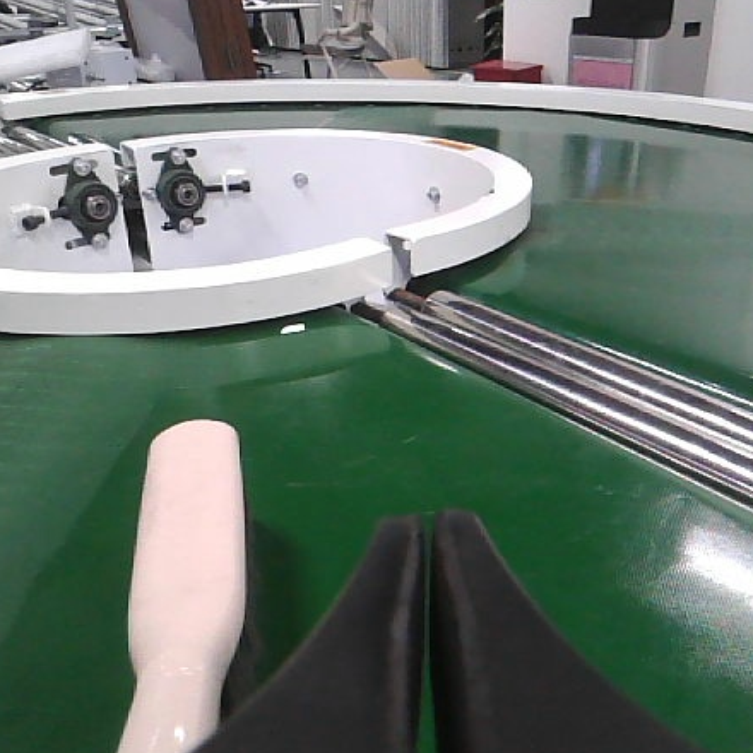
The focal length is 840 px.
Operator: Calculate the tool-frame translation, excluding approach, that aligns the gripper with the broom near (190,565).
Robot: Aligning the claw with the broom near (190,565) in the end effector's frame takes 7.7 cm to the left and 9.5 cm down.
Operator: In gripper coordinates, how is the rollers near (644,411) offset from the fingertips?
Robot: It's 13.2 cm to the right, 13.3 cm down and 34.9 cm forward in the gripper's frame.
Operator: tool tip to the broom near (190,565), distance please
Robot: 18.6 cm, roughly.
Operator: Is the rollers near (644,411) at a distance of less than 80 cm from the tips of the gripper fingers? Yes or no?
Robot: yes
